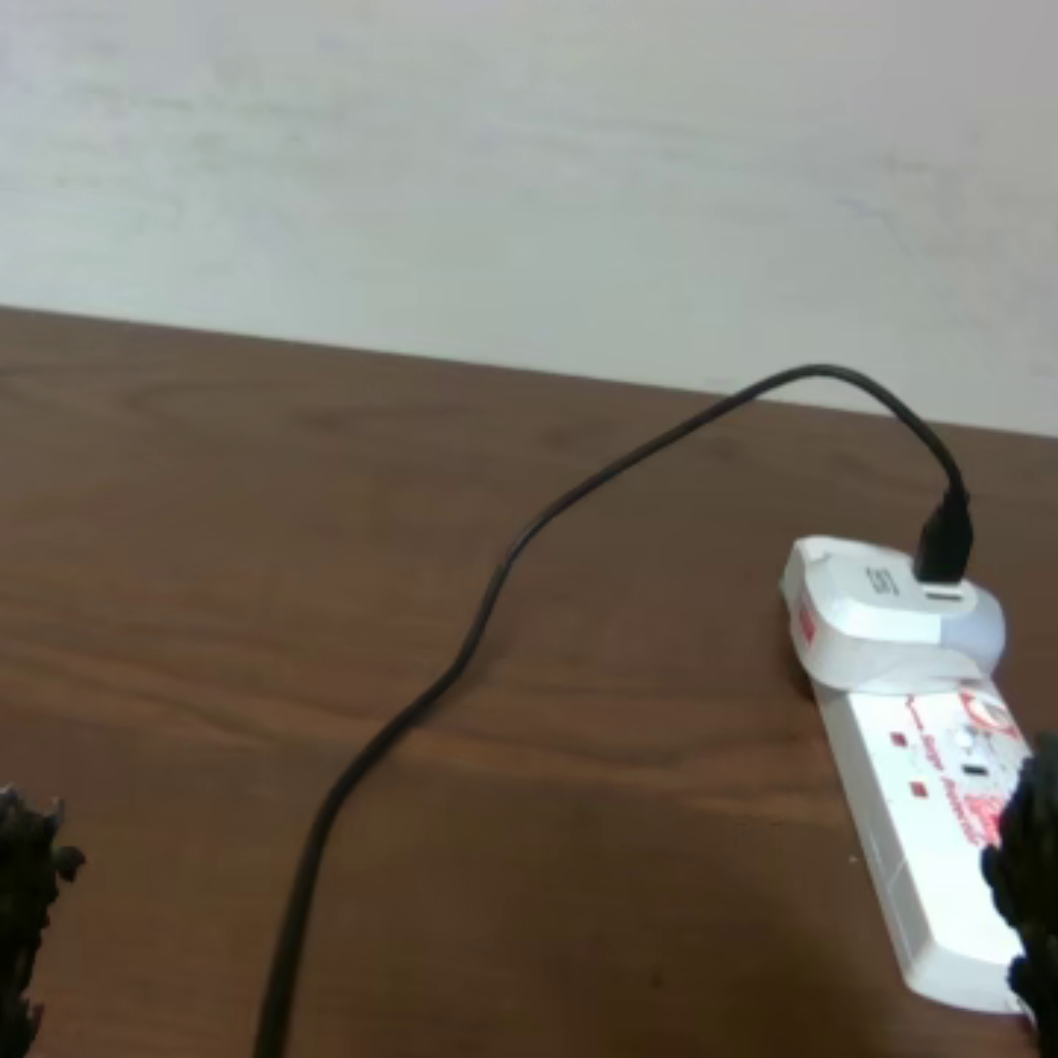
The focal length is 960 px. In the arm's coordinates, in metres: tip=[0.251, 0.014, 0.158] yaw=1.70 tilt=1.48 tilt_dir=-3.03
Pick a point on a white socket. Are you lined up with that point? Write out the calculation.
White socket: at (933, 794)
Spot straight below the gripper: below the image
Gap right in the image ≈ 0.148 m
Gap up in the image ≈ 0.150 m
Image right, in the arm's axes = (cos(yaw), sin(yaw)) = (cos(1.70), sin(1.70)) = (-0.129, 0.992)
Image up, in the arm's axes = (-sin(yaw), cos(yaw)) = (-0.992, -0.129)
Move = gap right × image right + gap up × image up = 0.148 × (-0.129, 0.992) + 0.150 × (-0.992, -0.129) = (-0.168, 0.127) m
Target = tip + move = (0.251, 0.014) + (-0.168, 0.127) = (0.083, 0.141) m
Length of the move = √((-0.168)² + 0.127²) = 0.211 m
Lined up (within 0.02 m)? 0.211 ≥ 0.02, so no
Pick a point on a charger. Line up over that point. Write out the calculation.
Charger: at (894, 609)
Spot straight below the gripper: below the image
Gap right in the image ≈ 0.146 m
Gap up in the image ≈ 0.205 m
Image right, in the arm's axes = (cos(yaw), sin(yaw)) = (cos(1.70), sin(1.70)) = (-0.129, 0.992)
Image up, in the arm's axes = (-sin(yaw), cos(yaw)) = (-0.992, -0.129)
Move = gap right × image right + gap up × image up = 0.146 × (-0.129, 0.992) + 0.205 × (-0.992, -0.129) = (-0.222, 0.118) m
Target = tip + move = (0.251, 0.014) + (-0.222, 0.118) = (0.029, 0.132) m
Length of the move = √((-0.222)² + 0.118²) = 0.251 m
Lined up to begin with (within 0.02 m)? 0.251 ≥ 0.02, so no
